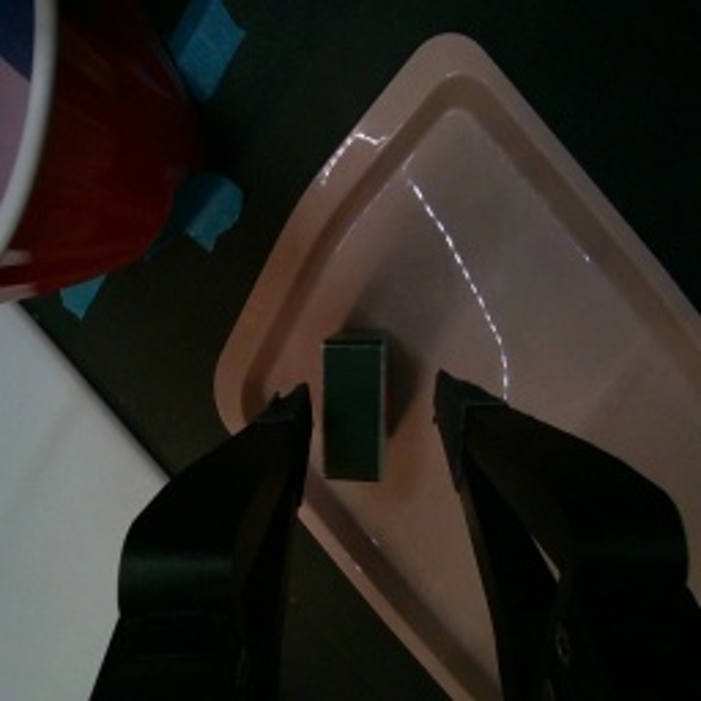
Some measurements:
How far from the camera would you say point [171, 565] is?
0.07 metres
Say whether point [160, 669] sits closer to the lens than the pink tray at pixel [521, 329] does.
yes
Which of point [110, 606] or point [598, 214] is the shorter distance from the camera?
point [598, 214]
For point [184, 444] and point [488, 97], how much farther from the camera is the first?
0.03 metres
